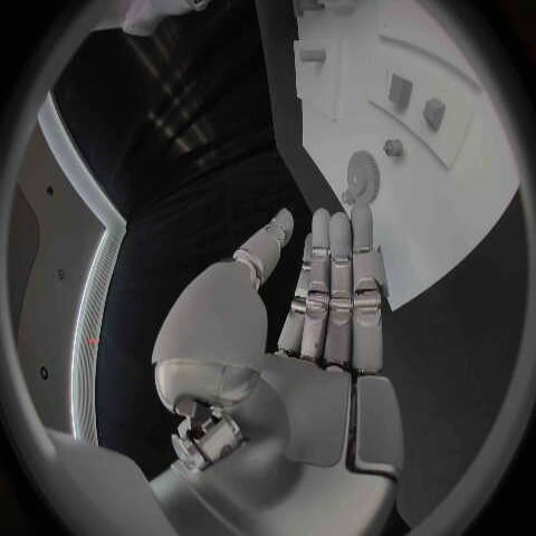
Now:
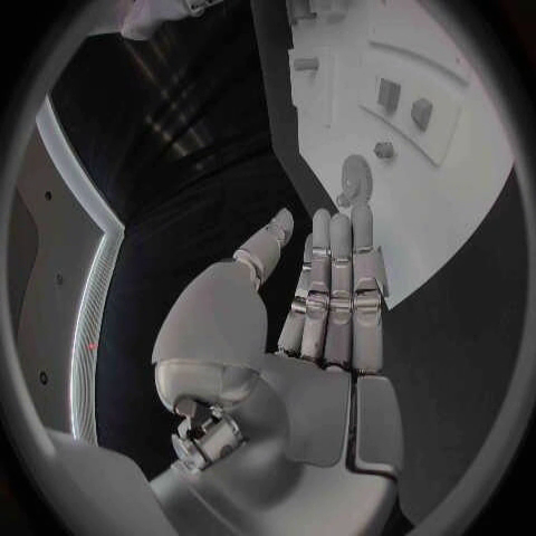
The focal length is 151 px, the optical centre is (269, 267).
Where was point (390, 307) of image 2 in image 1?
[393, 308]
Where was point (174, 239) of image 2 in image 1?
[175, 235]
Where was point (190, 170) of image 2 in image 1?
[192, 166]
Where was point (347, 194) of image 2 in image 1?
[353, 192]
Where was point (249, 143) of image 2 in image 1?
[251, 139]
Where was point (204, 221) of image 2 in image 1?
[206, 218]
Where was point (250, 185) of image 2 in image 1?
[252, 182]
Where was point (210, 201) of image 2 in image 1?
[212, 198]
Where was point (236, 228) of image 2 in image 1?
[237, 225]
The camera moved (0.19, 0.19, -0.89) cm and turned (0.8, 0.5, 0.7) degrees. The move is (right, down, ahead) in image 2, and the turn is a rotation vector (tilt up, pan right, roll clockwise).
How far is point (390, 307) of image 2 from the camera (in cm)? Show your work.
Match in image 1: (393, 308)
Lens distortion: too large to triangulate
Depth ~ 17.9 cm
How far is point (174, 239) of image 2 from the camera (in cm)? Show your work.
Match in image 1: (175, 235)
Lens distortion: too large to triangulate
Depth ~ 107.6 cm
